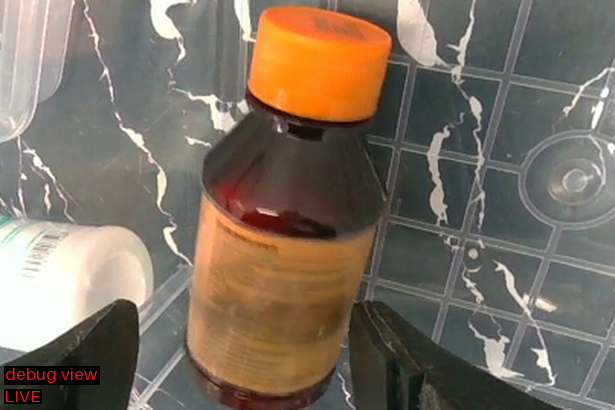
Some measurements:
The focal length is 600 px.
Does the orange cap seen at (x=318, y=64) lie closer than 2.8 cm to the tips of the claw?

no

